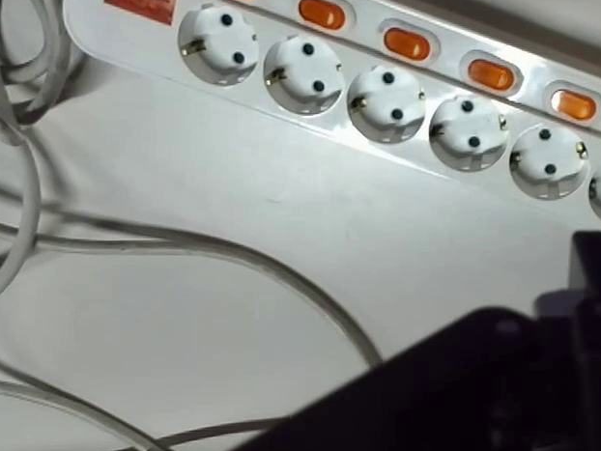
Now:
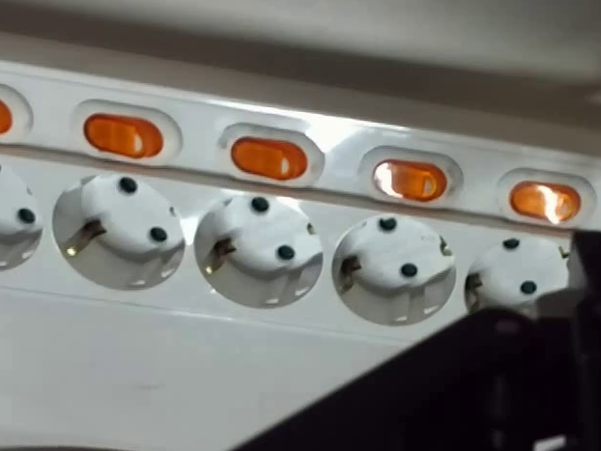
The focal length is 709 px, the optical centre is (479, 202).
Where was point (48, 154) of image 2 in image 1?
[273, 16]
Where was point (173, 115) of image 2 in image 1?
[354, 6]
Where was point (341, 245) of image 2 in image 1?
[435, 114]
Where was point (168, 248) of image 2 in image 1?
[323, 96]
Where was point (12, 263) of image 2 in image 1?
[230, 82]
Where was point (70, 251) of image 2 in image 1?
[267, 82]
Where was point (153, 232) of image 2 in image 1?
[315, 84]
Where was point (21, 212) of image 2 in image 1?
[235, 55]
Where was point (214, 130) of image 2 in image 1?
[377, 20]
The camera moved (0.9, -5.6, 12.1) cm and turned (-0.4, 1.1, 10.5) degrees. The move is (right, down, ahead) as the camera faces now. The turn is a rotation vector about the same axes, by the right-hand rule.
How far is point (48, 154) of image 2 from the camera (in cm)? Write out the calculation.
Match in image 1: (273, 16)
Lens distortion: small
Corrected for the turn = (273, 16) rotated by (0.4, -1.1, -10.5) degrees = (227, 52)
Shift in x = 227 - 48 = 179 px
Pixels from centre = 227 - 479 = -252 px
Depth = (focal length * move right - pixels from centre * move ahead) / shift = (709 * 0.9 - (-252) * 12.1) / 179 = (638.1 - (-3049.2)) / 179 = 3687.3 / 179 = 20.6 cm
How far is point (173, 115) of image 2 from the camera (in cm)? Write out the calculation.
Match in image 1: (354, 6)
Lens distortion: small
Corrected for the turn = (354, 6) rotated by (0.4, -1.1, -10.5) degrees = (305, 27)
Shift in x = 305 - 173 = 132 px
Pixels from centre = 305 - 479 = -174 px
Depth = (focal length * move right - pixels from centre * move ahead) / shift = (709 * 0.9 - (-174) * 12.1) / 132 = (638.1 - (-2105.4)) / 132 = 2743.5 / 132 = 20.8 cm
